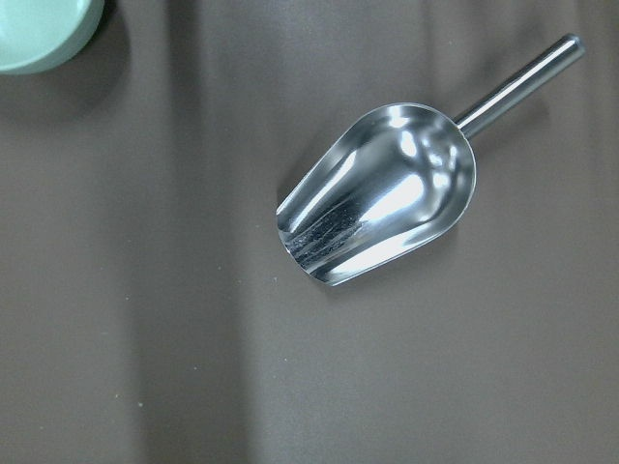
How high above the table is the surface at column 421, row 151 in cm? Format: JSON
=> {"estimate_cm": 3}
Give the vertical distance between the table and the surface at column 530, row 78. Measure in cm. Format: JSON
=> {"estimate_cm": 5}
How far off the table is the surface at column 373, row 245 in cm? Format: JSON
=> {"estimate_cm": 2}
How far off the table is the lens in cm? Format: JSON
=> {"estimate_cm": 35}
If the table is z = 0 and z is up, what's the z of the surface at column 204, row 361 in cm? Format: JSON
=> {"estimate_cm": 0}
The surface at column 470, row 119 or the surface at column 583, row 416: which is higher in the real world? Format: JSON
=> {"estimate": "surface at column 470, row 119"}
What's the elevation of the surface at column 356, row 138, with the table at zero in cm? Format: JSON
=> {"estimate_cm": 3}
